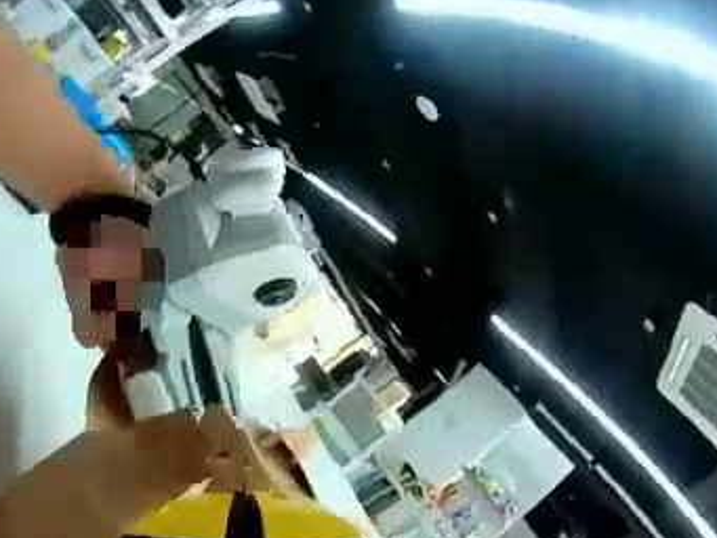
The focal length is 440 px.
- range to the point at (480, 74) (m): 2.61
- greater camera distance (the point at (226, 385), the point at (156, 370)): point at (226, 385)
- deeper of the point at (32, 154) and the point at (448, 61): point at (448, 61)
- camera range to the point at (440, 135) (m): 3.42
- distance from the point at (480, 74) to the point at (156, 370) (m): 2.90
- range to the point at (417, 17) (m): 2.66
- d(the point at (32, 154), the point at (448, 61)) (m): 3.00
